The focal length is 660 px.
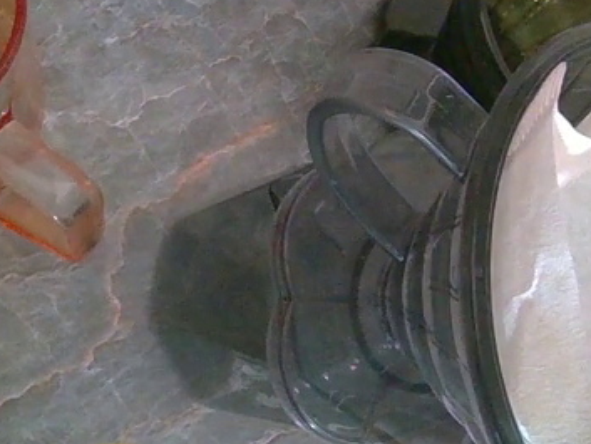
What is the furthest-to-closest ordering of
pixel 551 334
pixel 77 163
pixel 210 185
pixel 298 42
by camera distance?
pixel 298 42
pixel 210 185
pixel 77 163
pixel 551 334

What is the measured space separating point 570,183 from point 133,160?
191mm

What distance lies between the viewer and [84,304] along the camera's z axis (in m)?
0.24

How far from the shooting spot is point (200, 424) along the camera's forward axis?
0.25 m

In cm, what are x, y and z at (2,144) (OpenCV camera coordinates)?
(-7.1, -1.9, 16.4)

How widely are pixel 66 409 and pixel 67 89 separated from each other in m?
0.11

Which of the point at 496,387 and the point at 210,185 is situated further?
the point at 210,185

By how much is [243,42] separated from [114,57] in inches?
2.19

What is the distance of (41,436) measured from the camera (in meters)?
0.22

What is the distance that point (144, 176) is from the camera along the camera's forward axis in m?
0.25

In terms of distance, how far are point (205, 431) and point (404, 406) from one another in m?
0.10

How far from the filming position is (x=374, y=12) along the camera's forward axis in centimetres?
31.8

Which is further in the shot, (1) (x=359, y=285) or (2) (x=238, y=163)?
(2) (x=238, y=163)

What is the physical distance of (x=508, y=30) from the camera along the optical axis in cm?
31.3

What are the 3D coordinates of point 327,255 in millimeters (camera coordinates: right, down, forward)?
(8, 8, 165)

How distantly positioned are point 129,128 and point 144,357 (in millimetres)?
85

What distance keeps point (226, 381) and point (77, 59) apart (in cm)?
13.2

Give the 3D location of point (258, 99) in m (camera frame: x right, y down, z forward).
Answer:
(-0.015, -0.052, 0.281)

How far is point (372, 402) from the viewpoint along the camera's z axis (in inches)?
6.66

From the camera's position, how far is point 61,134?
0.790 ft

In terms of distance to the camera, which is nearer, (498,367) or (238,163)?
(498,367)

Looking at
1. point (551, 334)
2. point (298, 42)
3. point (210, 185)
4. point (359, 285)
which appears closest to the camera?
point (551, 334)

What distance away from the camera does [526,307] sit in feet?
0.29
